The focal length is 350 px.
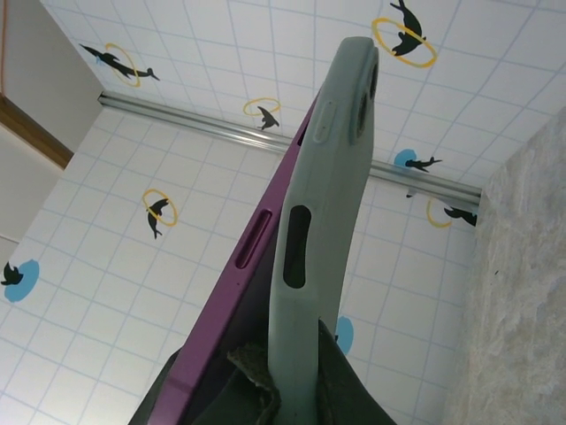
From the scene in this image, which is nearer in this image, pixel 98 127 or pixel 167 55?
pixel 167 55

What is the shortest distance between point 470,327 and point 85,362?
72.5cm

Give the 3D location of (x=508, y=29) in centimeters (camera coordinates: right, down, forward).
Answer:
(27.7, -22.8, 42.6)

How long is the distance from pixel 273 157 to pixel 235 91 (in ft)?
0.588

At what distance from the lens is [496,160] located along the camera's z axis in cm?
64.4

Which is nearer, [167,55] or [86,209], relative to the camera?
[167,55]

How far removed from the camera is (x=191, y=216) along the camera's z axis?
31.12 inches

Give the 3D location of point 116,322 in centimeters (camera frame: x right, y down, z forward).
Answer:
(-35.3, 22.8, 71.4)

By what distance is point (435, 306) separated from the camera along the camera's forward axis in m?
0.688

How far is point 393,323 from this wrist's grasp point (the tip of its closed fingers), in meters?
0.650

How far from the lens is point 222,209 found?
793mm

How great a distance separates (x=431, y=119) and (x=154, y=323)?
66.6 cm

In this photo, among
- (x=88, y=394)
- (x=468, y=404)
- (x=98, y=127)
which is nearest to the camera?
(x=468, y=404)

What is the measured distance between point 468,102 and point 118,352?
2.600ft

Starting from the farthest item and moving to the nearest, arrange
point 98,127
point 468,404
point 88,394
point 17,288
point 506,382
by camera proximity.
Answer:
1. point 98,127
2. point 17,288
3. point 88,394
4. point 468,404
5. point 506,382

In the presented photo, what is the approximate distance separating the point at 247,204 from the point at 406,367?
466 millimetres

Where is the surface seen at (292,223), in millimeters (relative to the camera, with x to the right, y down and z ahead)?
(1, 2, 77)

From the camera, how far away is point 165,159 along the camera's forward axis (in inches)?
33.30

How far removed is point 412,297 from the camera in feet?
2.292

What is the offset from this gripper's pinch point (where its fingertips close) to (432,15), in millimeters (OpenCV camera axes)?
(187, -290, 348)

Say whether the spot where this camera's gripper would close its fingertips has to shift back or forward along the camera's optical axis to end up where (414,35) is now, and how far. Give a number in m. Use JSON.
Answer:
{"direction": "forward", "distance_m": 0.383}

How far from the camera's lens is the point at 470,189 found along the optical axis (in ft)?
2.447

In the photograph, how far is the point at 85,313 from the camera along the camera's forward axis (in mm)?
723

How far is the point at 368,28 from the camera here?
0.491 m

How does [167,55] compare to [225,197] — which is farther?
[225,197]

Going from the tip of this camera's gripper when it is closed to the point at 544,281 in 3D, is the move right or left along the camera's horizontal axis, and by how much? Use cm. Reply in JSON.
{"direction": "right", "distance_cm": 30.1}

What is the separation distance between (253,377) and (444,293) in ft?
2.377
